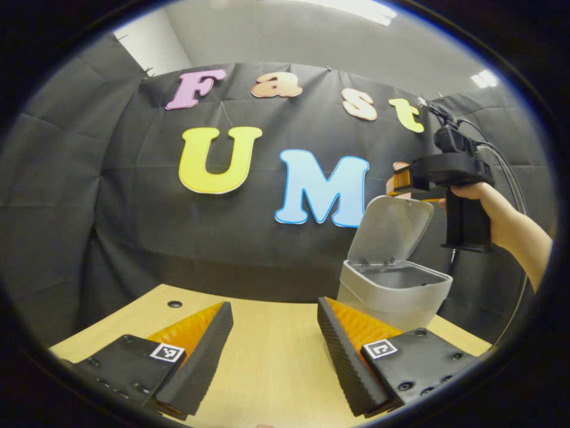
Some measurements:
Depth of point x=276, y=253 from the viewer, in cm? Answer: about 73.7 centimetres
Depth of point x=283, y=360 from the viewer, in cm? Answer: about 35.3 centimetres
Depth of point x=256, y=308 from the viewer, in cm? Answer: about 66.0 centimetres
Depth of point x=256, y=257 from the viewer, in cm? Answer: about 72.4 centimetres
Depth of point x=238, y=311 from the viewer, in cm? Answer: about 60.8 centimetres
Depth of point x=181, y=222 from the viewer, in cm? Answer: about 68.1 centimetres
